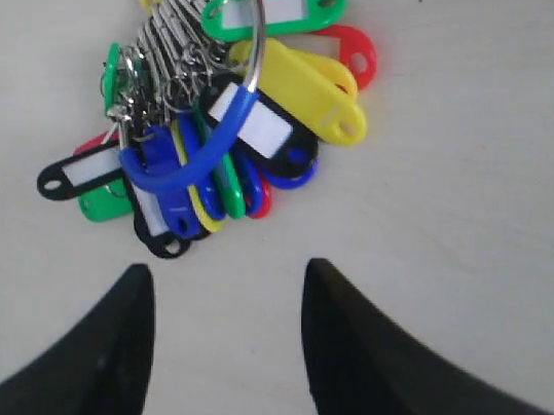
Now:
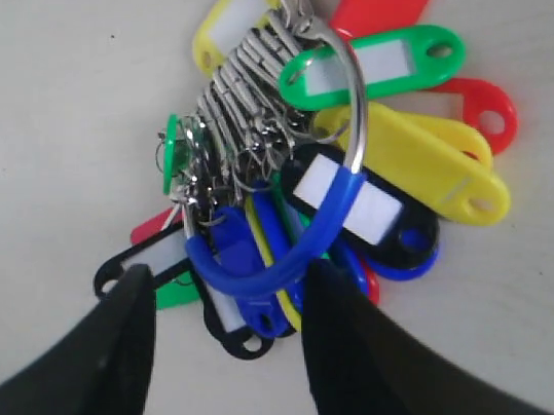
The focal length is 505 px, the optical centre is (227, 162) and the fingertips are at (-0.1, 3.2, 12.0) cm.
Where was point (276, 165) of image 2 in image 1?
[198, 91]
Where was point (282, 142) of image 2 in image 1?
[204, 72]
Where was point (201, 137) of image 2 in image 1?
[140, 66]
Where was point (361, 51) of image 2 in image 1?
out of view
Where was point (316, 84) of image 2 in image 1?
[230, 20]
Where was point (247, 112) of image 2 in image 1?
[178, 45]
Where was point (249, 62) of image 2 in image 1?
[183, 1]
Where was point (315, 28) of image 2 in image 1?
out of view
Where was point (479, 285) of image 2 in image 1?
[343, 193]
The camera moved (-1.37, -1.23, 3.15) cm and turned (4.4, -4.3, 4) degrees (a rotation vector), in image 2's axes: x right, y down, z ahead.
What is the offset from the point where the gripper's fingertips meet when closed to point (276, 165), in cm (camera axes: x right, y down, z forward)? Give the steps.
Same point in image 1: (198, 91)
Lens distortion: small
Without the rotation = (198, 91) rotated by (-4.4, 4.3, -4) degrees = (233, 131)
Disparity in x = 233 − 276 = -43 px
Pixels from centre = 233 − 227 = 6 px
Depth = (focal length × move right − pixels from centre × move ahead) ÷ disparity = (505 × (-1.37) − 6 × 3.15) ÷ (-43) = (-691.85 − 18.9) ÷ (-43) = -710.75 ÷ (-43) = 16.5 cm
Right of the camera = (x − centre x) × depth ÷ focal length = (276 − 227) × 16.5 ÷ 505 = 1.6 cm
Down from the camera = (y − centre y) × depth ÷ focal length = (165 − 162) × 16.5 ÷ 505 = 0.1 cm
From the fingertips = (right, down, depth) − fingertips = (1.6, 0.1, 16.5) − (-0.1, 3.2, 12.0) = (1.7, -3.1, 4.5) cm
Would closing now pinch that exact spot? no
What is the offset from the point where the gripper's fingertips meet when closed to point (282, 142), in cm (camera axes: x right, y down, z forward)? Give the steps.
Same point in image 1: (204, 72)
Lens distortion: small
Without the rotation = (204, 72) rotated by (-4.4, 4.3, -4) degrees = (237, 112)
Disparity in x = 237 − 282 = -45 px
Pixels from centre = 237 − 227 = 10 px
Depth = (focal length × move right − pixels from centre × move ahead) ÷ disparity = (505 × (-1.37) − 10 × 3.15) ÷ (-45) = (-691.85 − 31.5) ÷ (-45) = -723.35 ÷ (-45) = 16.1 cm
Right of the camera = (x − centre x) × depth ÷ focal length = (282 − 227) × 16.1 ÷ 505 = 1.8 cm
Down from the camera = (y − centre y) × depth ÷ focal length = (142 − 162) × 16.1 ÷ 505 = -0.6 cm
From the fingertips = (right, down, depth) − fingertips = (1.8, -0.6, 16.1) − (-0.1, 3.2, 12.0) = (1.9, -3.8, 4.1) cm
Would closing now pinch that exact spot? no
